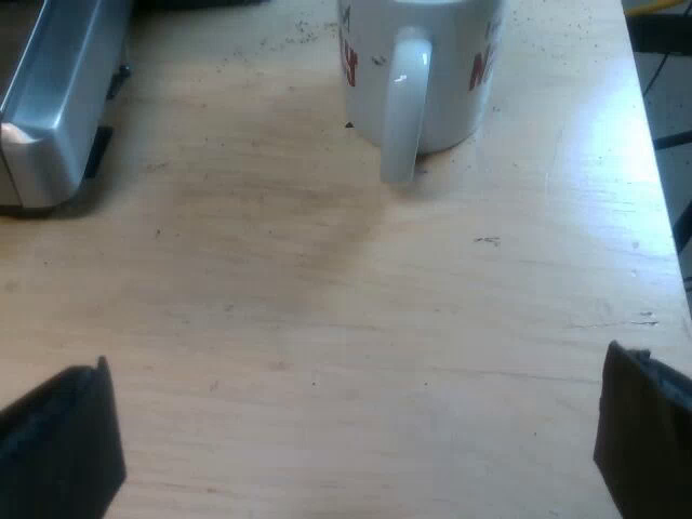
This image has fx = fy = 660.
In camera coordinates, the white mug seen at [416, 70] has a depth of 278 mm.
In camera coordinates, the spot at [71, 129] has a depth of 318 mm.
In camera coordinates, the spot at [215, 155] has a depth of 363 mm.
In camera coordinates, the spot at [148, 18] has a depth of 420 mm.
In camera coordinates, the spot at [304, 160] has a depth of 360 mm.
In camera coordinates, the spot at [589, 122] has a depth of 370 mm.
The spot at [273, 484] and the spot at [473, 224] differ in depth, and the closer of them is the spot at [273, 484].
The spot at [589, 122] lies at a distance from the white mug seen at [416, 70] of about 140 mm.
